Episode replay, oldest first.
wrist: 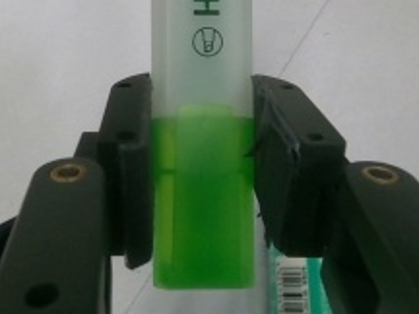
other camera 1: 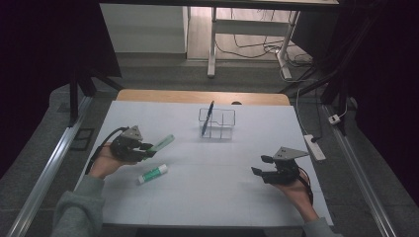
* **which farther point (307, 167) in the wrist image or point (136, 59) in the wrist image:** point (136, 59) in the wrist image
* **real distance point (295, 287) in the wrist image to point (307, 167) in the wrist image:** 2.9 inches
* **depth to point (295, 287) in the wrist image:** 5.6 inches
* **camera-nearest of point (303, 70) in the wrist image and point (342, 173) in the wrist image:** point (342, 173) in the wrist image
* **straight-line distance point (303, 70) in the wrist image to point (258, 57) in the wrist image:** 0.8 inches
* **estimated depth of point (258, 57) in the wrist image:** 7.8 inches
